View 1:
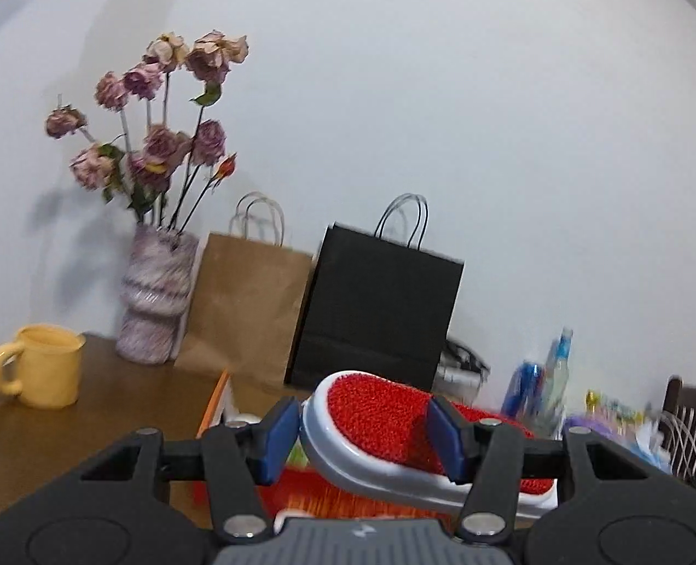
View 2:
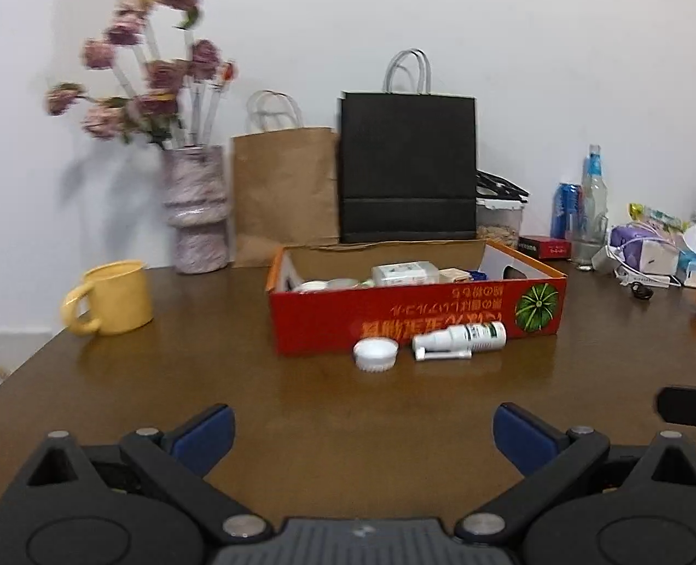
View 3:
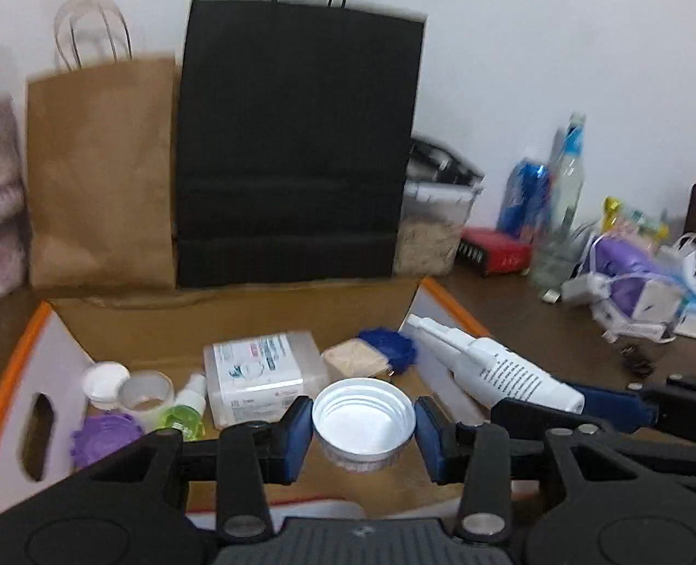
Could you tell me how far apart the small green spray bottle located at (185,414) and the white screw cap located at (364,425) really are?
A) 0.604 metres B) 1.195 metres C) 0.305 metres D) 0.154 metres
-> D)
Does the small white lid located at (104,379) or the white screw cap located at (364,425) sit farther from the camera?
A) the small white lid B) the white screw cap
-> A)
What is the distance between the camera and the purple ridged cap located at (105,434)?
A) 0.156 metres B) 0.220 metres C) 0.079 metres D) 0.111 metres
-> B)
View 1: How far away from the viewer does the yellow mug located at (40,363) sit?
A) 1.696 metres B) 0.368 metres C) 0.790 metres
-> B)
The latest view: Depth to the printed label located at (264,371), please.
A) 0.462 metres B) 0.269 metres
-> B)
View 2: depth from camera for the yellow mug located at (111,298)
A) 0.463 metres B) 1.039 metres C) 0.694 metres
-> A)
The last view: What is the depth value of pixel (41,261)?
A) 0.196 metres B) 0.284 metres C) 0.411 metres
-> C)
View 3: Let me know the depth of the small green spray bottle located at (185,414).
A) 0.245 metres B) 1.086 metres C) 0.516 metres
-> A)
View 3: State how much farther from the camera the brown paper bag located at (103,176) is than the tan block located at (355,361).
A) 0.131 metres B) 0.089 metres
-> B)
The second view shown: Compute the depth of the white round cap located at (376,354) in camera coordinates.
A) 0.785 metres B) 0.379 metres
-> B)
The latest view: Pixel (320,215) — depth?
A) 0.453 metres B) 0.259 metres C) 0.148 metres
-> A)
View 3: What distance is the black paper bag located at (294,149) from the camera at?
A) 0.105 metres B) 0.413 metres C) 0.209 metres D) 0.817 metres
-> B)
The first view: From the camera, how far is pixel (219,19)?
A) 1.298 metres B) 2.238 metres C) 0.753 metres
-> C)
